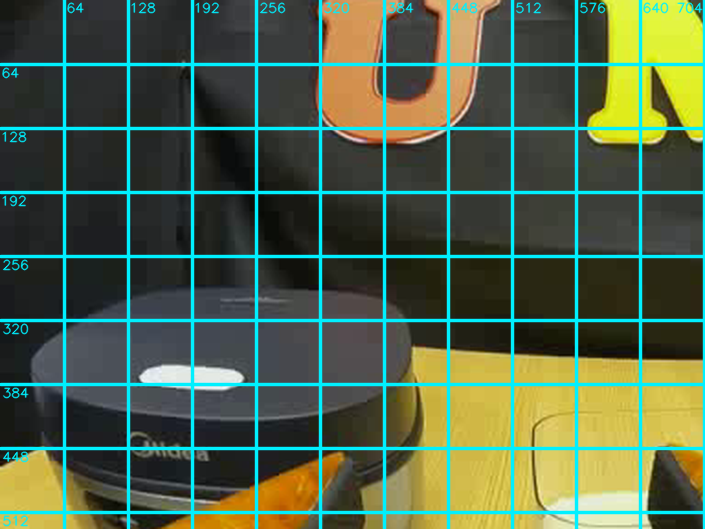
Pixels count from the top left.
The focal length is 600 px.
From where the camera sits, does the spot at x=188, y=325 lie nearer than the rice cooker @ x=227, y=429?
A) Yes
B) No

B

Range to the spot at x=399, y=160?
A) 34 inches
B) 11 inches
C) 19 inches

A

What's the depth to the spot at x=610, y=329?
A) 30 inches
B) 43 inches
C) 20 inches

A

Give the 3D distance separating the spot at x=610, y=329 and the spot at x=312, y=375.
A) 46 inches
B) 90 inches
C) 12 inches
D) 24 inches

D

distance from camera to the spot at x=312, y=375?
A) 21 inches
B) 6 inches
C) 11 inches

C

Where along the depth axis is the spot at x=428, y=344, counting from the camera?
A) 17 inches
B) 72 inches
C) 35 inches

C

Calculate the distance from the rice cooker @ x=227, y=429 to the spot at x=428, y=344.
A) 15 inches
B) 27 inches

B

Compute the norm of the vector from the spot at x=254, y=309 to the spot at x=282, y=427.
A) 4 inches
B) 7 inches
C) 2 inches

B

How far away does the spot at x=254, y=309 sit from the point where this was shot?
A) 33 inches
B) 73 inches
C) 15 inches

C

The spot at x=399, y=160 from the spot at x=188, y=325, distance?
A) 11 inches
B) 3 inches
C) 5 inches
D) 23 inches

D

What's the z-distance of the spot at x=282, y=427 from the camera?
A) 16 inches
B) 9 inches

B

